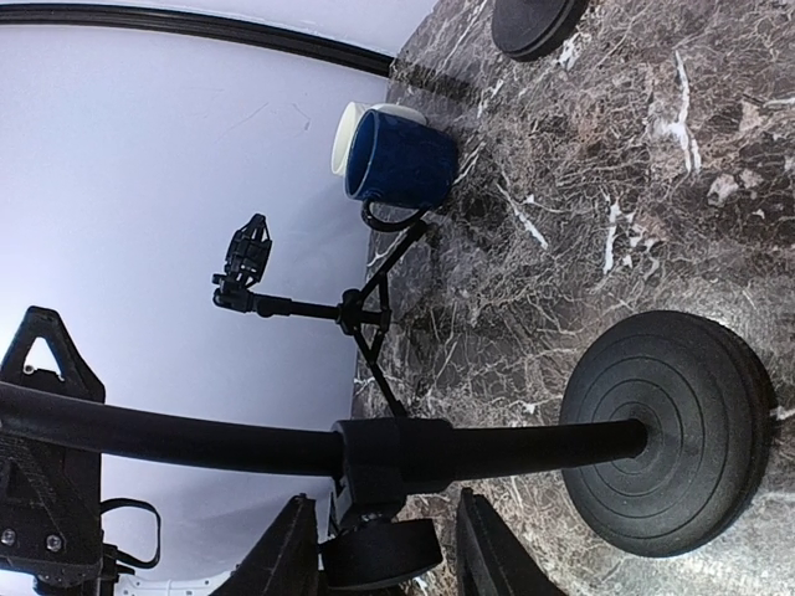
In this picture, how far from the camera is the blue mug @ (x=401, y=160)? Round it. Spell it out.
thirty-six centimetres

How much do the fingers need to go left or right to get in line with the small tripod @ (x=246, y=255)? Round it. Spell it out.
left fifteen centimetres

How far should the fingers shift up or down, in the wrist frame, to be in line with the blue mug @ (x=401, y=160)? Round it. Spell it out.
up four centimetres

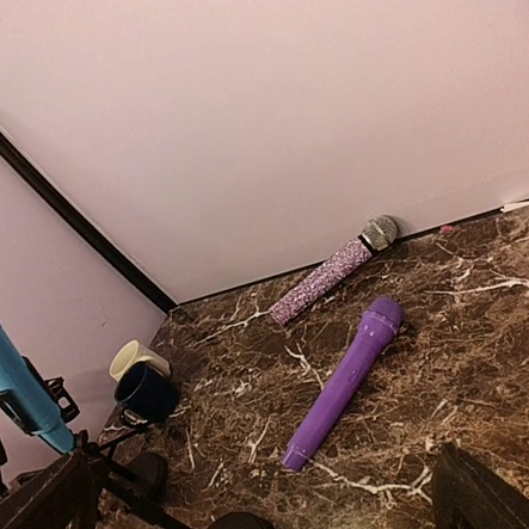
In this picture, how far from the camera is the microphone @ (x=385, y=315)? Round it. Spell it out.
forty-six centimetres

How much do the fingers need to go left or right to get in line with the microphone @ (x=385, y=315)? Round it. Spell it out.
right fourteen centimetres

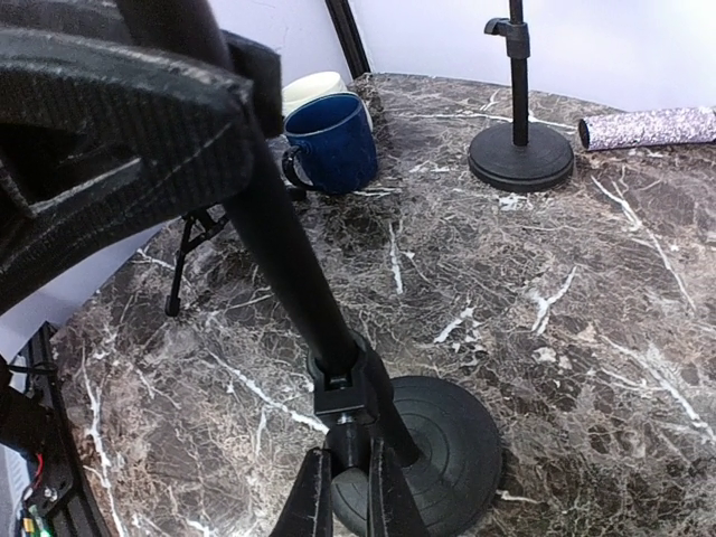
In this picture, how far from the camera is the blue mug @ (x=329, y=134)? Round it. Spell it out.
thirty-five centimetres

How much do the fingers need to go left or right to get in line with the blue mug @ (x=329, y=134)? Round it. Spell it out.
left two centimetres

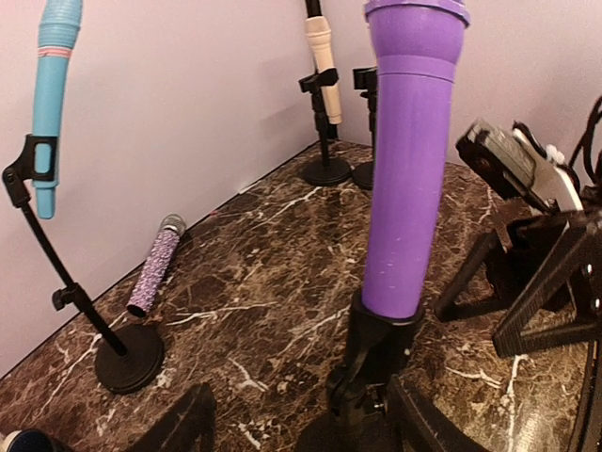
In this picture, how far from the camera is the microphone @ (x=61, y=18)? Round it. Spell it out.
twenty centimetres

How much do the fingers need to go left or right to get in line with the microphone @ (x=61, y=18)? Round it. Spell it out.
left twenty-two centimetres

